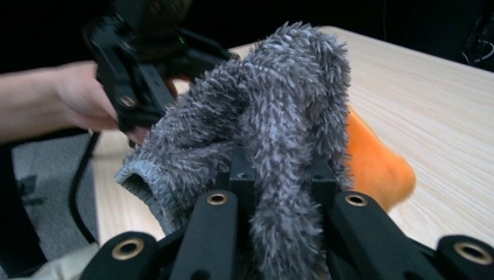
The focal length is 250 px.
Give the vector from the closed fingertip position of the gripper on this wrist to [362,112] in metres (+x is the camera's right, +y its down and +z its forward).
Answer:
(0.151, -0.044, 0.235)

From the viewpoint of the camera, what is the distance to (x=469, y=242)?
56mm

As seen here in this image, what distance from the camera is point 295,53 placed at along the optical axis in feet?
0.28

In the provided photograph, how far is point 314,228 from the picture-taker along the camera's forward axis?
70 millimetres

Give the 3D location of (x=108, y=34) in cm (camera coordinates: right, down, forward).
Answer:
(-9.2, -7.0, 16.7)

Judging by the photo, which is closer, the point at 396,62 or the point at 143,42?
the point at 143,42

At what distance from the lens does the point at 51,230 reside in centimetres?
103.7

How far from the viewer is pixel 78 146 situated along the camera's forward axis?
146.6 centimetres

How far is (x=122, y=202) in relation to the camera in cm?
25.3

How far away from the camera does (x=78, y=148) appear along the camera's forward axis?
4.746ft

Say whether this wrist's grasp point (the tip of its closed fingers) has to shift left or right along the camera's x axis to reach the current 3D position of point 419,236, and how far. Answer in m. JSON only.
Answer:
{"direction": "right", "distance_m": 0.132}

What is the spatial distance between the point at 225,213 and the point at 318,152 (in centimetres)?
4.3

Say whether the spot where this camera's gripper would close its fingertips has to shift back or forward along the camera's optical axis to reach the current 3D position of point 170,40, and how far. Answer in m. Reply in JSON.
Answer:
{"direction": "forward", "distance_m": 0.081}

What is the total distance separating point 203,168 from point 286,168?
2.9 centimetres

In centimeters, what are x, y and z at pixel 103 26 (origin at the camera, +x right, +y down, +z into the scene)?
(-9.9, -7.8, 17.3)

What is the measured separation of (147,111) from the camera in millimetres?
145

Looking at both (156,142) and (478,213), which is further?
(478,213)

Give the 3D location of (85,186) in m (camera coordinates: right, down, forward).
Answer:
(-0.768, 0.221, 1.201)

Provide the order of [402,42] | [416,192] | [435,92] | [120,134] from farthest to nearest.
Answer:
[402,42] > [435,92] > [120,134] > [416,192]

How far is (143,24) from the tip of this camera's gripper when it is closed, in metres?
0.14

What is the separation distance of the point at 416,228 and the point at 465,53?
1.53 metres

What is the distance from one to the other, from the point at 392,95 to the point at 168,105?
35.2 cm

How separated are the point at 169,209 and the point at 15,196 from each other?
1.424 ft

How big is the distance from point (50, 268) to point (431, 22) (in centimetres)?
163.2

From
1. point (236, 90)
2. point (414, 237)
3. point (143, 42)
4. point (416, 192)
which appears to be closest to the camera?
point (236, 90)

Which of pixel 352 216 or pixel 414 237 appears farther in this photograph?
pixel 414 237

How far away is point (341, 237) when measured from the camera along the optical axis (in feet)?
0.20
